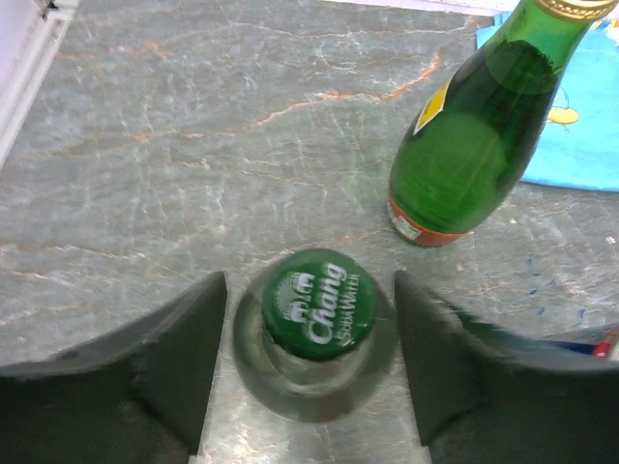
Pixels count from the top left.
Is pixel <326, 157> less than 10 centimetres out from the lens?

no

What distance is pixel <66, 151> from the camera at?

roughly 29.4 centimetres

Need depth of pixel <11, 248> from the camera.

roughly 26.3 centimetres

Please compute the straight-line distance between pixel <11, 248> and pixel <505, 87>.

roughly 31.9 centimetres

What depth would a depth sensor at the camera report for pixel <207, 188>?

roughly 28.4 centimetres

what is the distance from camera to pixel <238, 58> minus the distance to pixel <278, 437>

roughly 11.0 centimetres

depth from camera for pixel <505, 87>

roughly 14.7 centimetres

I want to know how far pixel <238, 58> is from pixel <207, 188>.

roughly 13.1 centimetres

